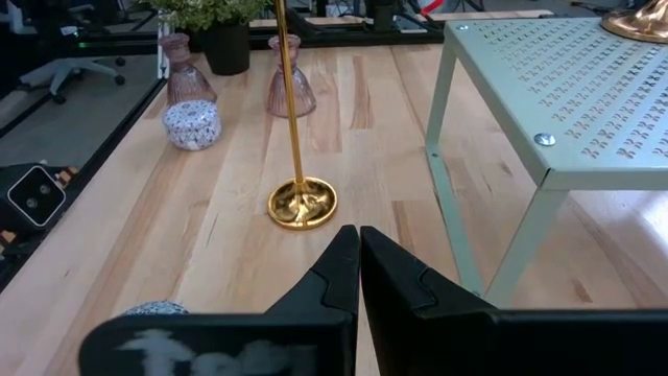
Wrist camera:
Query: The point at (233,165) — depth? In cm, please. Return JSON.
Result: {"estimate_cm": 37.7}
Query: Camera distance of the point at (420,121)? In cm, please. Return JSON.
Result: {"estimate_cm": 43.4}
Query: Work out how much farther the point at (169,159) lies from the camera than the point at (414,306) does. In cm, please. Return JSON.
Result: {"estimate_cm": 33.1}
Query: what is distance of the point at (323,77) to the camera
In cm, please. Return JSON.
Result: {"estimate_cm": 53.8}
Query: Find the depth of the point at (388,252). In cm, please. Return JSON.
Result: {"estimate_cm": 8.5}
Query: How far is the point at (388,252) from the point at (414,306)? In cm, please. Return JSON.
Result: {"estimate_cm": 2.5}
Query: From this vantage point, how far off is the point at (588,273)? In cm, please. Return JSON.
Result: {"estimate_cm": 26.2}
